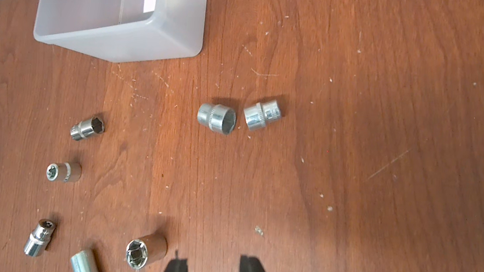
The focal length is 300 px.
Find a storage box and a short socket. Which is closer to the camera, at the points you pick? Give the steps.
Storage box: pixel (122, 8), depth ≈ 28.1 cm
Short socket: pixel (216, 117), depth ≈ 20.4 cm
Depths: 20.4 < 28.1
Closer to the camera: short socket
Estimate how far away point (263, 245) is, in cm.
19.1
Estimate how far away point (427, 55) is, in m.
0.174
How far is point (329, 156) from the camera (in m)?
0.186
